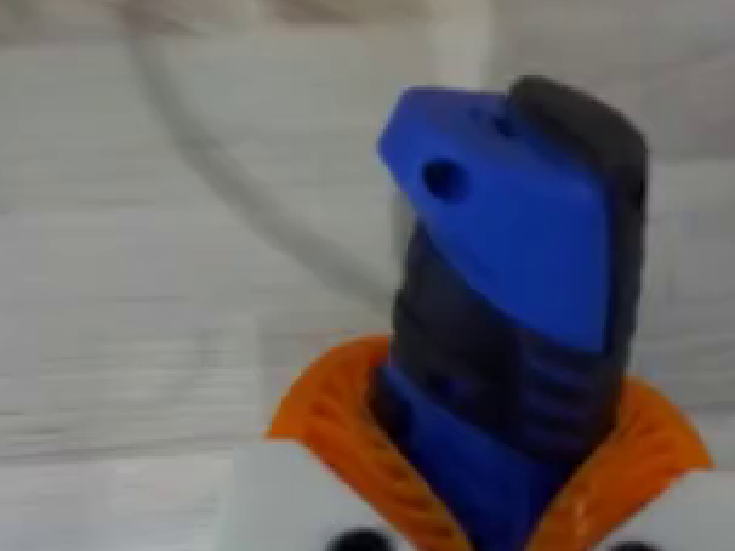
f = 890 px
i need the depth for the point at (105,353)
(1) 480 mm (2) 300 mm (3) 767 mm (4) 188 mm
(2)
Find the depth of the point at (360,171).
(1) 267 mm (2) 817 mm (3) 467 mm
(1)
what depth is the point at (168,253) at
(1) 537 mm (2) 283 mm
(2)
Tell me the distance from the camera to the point at (716,91).
(1) 365 mm (2) 250 mm
(2)
Please give distance of the point at (168,253) from the point at (663,188).
(1) 457 mm (2) 317 mm (3) 220 mm (4) 153 mm
(4)
